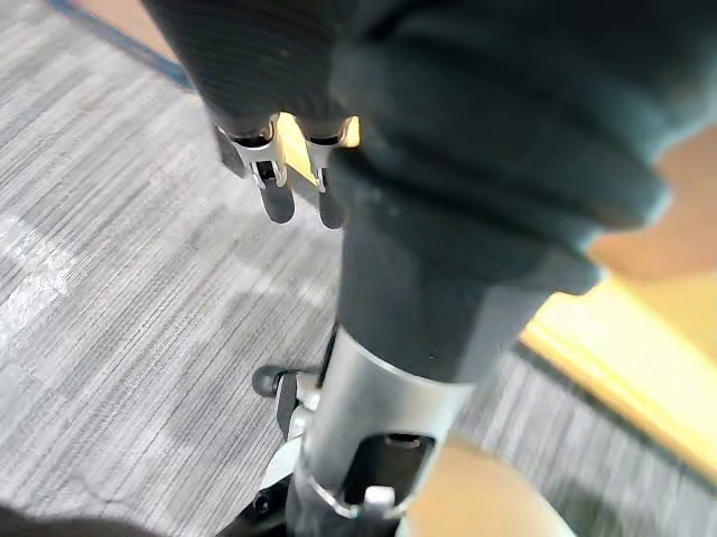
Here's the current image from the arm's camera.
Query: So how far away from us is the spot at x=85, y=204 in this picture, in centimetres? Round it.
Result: 52 cm.
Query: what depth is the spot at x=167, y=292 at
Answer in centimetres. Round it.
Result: 53 cm.
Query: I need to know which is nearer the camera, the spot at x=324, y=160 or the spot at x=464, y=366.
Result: The spot at x=464, y=366.
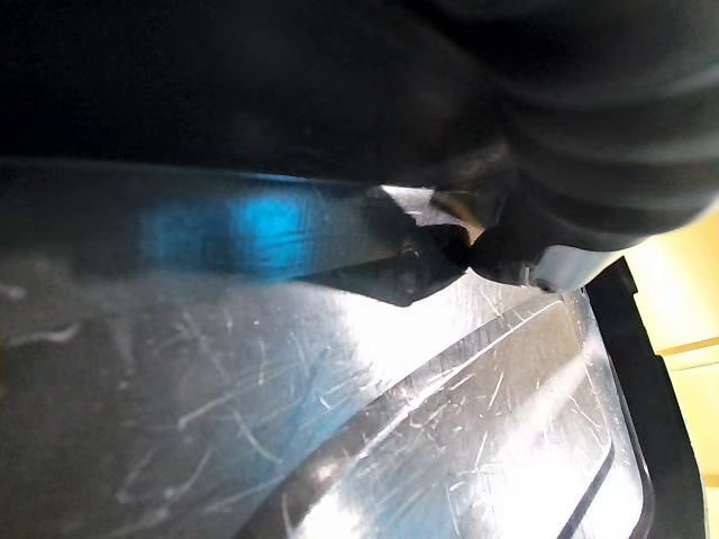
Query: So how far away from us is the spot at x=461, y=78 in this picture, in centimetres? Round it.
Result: 7 cm.
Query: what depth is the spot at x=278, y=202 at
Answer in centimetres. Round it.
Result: 10 cm.
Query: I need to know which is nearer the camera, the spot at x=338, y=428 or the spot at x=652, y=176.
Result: The spot at x=652, y=176.
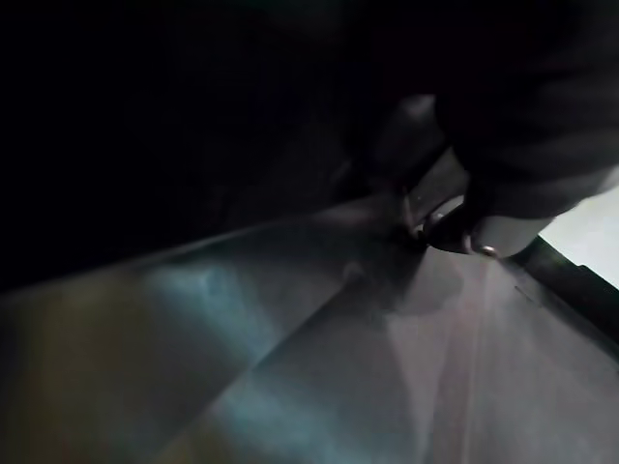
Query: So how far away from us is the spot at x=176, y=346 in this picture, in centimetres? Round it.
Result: 5 cm.
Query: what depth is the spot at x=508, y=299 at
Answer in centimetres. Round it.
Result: 13 cm.
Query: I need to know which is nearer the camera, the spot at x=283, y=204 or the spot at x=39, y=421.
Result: The spot at x=39, y=421.
